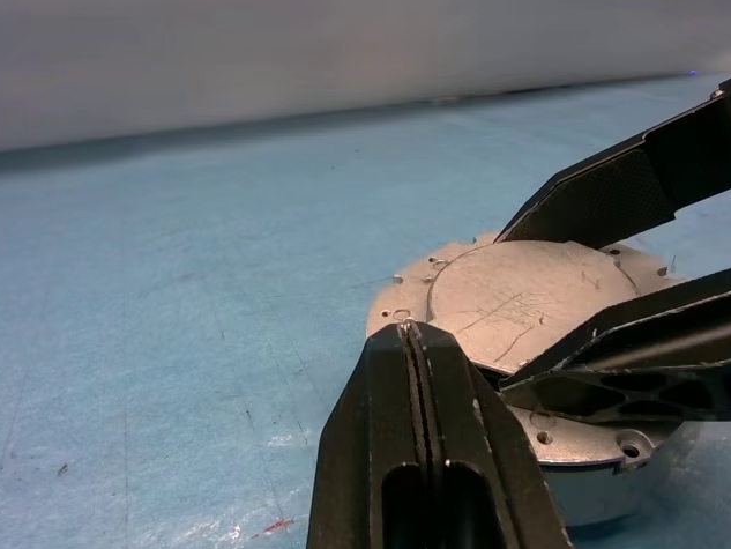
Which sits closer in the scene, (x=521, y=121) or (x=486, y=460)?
(x=486, y=460)

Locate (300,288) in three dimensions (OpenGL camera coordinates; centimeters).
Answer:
(-3.2, -0.7, -23.0)

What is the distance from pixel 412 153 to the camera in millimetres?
427

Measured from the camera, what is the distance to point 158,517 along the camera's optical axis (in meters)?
0.13

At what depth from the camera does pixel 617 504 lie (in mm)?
101

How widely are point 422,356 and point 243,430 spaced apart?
9.4 cm

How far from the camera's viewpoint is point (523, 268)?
128mm

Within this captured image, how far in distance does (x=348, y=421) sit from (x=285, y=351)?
12.2 centimetres

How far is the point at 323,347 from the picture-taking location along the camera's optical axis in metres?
0.19

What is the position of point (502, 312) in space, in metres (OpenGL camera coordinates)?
(0.035, -0.010, -0.116)

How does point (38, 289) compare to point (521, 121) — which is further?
point (521, 121)

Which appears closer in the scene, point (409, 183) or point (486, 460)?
point (486, 460)

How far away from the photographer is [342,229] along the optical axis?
29.0 centimetres

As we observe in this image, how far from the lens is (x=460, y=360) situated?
3.09 inches

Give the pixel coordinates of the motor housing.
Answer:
(605, 503)

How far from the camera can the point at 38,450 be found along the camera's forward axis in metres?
0.15

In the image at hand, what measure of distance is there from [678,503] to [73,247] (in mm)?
322

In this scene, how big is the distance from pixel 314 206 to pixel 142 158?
228 millimetres
